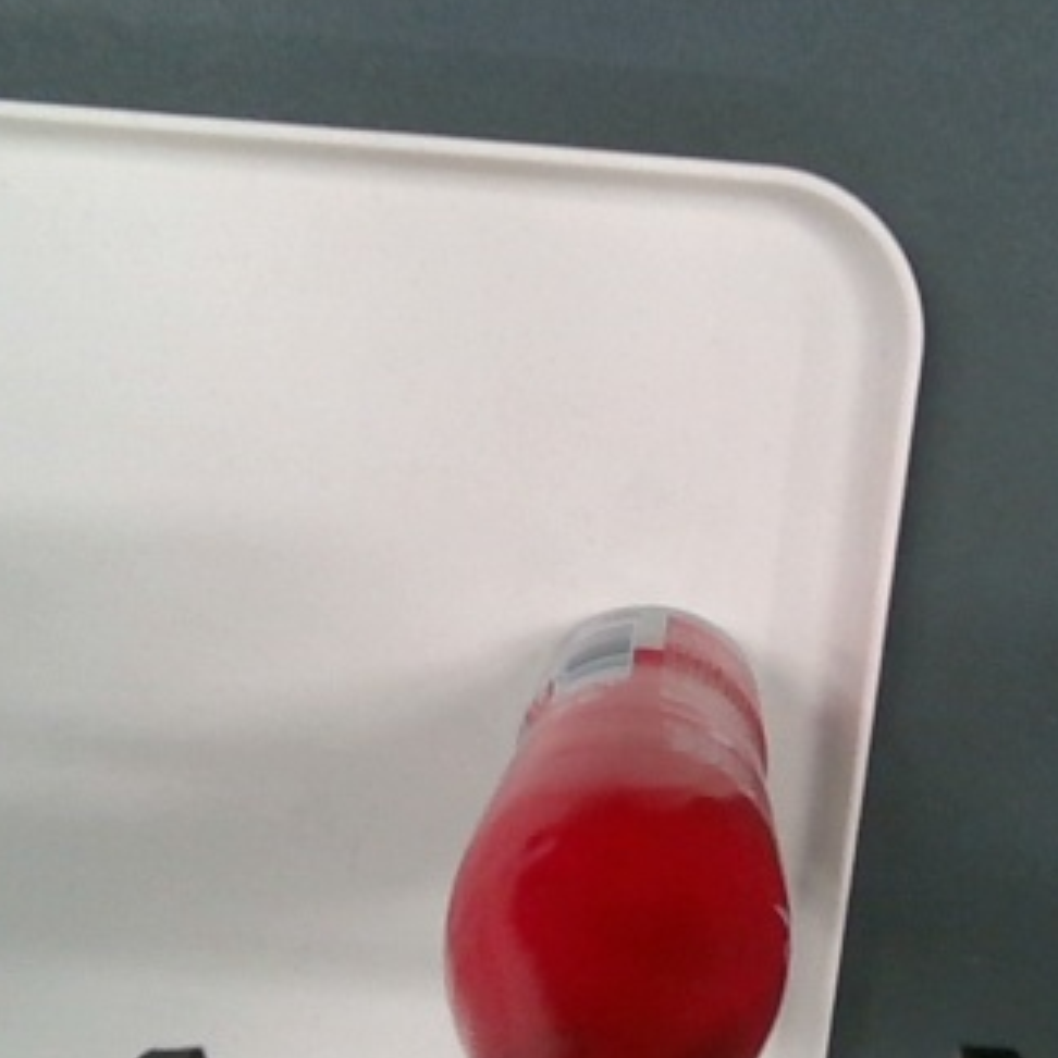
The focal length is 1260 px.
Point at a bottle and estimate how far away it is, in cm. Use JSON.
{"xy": [615, 932], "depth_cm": 16.0}
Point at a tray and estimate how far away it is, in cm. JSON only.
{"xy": [106, 501], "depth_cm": 28.5}
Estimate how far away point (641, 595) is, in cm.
29.0
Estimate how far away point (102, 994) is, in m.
0.317
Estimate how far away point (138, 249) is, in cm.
27.1
